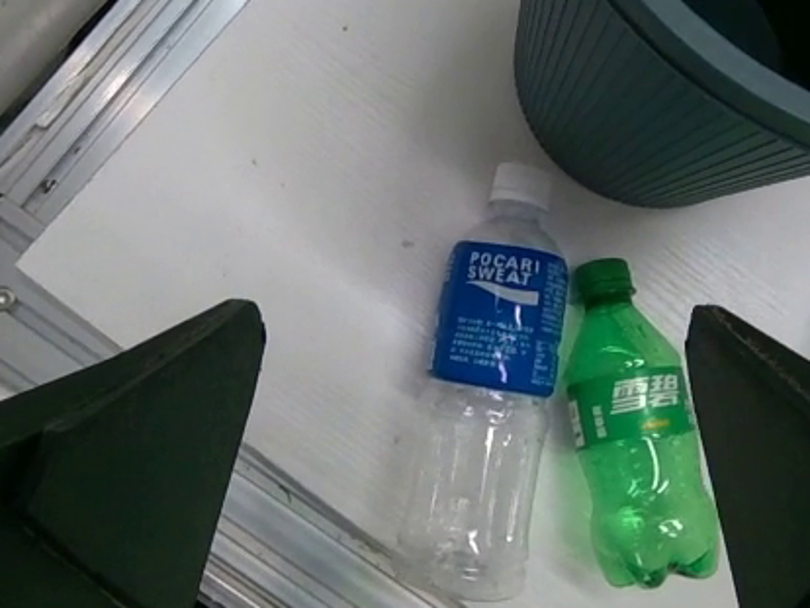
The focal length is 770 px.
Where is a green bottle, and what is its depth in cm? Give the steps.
Location: (654, 515)
Opposite edges: (601, 261), (665, 578)
Apparent size = √((665 - 601)² + (578 - 261)²) = 323 px
Physical size ≈ 15.7 cm
Depth = focal length × physical size / apparent size = 770 × 15.7 / 323 = 37.4 cm
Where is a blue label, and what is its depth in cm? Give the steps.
Location: (501, 305)
Opposite edges: (491, 387), (511, 248)
Apparent size = √((511 - 491)² + (387 - 248)²) = 140 px
Physical size ≈ 6.7 cm
Depth = focal length × physical size / apparent size = 770 × 6.7 / 140 = 36.9 cm
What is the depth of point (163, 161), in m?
0.41
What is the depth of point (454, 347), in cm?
36.5
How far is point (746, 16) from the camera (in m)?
0.46
